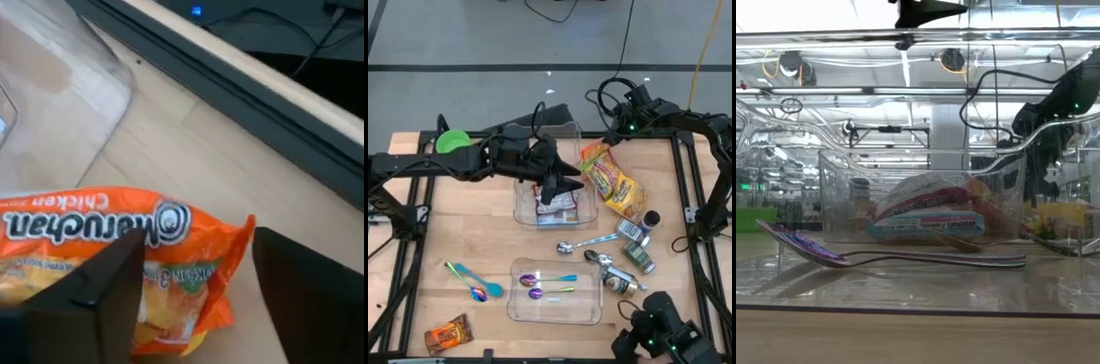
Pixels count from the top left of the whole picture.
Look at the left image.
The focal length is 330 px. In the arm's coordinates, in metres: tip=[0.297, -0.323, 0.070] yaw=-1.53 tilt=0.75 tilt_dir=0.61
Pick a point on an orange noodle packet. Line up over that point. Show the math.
Orange noodle packet: at (33, 243)
Going straight down, the gripper lands at: (197, 239)
Error right in the picture ≈ -0.048 m
Error up in the picture ≈ -0.002 m
Picture right, in the arm's axes = (cos(yaw), sin(yaw)) = (cos(-1.53), sin(-1.53)) = (0.041, -0.999)
Picture up, in the arm's axes = (-sin(yaw), cos(yaw)) = (0.999, 0.041)
Move = error right · picture right + error up · picture up = -0.048 · (0.041, -0.999) + (-0.002) · (0.999, 0.041) = (-0.004, 0.048) m
Goal = tip + move = (0.297, -0.323) + (-0.004, 0.048) = (0.293, -0.275) m
Distance to move = √((-0.004)² + 0.048²) = 0.048 m
Lined up to begin with (within 0.02 m)? 0.048 ≥ 0.02, so no
